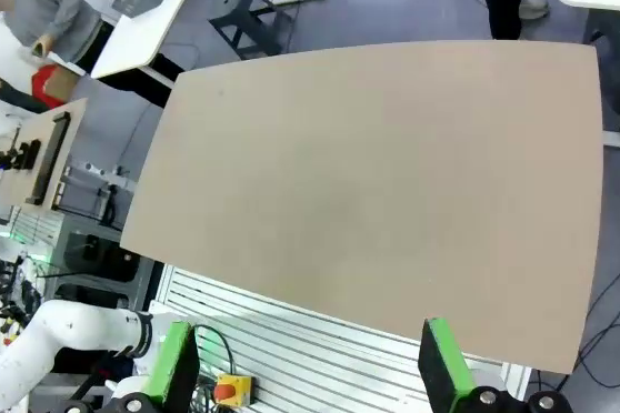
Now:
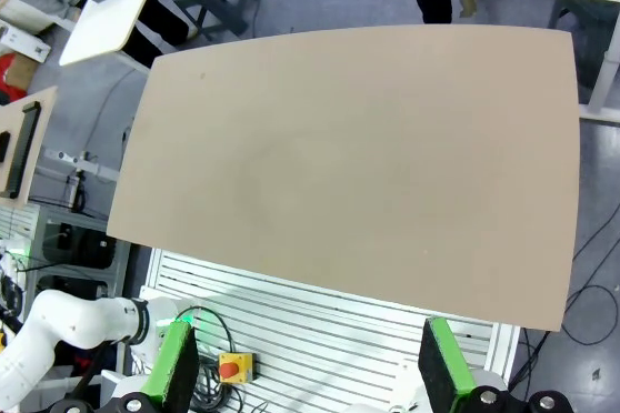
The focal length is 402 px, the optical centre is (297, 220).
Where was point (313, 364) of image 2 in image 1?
[312, 394]
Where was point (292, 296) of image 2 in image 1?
[297, 322]
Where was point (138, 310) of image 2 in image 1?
[141, 322]
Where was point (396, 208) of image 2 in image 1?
[402, 233]
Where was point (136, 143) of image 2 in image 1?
[155, 155]
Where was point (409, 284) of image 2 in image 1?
[411, 315]
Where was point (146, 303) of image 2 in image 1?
[151, 317]
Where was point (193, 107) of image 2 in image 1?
[210, 123]
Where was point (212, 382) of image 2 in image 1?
[211, 402]
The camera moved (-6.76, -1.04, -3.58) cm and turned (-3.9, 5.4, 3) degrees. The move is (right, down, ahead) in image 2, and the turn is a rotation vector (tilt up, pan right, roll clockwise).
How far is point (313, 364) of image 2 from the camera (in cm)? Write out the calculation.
Match in image 1: (312, 394)
Lens distortion: too large to triangulate
Estimated depth ~ 91.1 cm
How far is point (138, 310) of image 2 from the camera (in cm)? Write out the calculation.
Match in image 1: (141, 322)
Lens distortion: too large to triangulate
Estimated depth ~ 100.2 cm
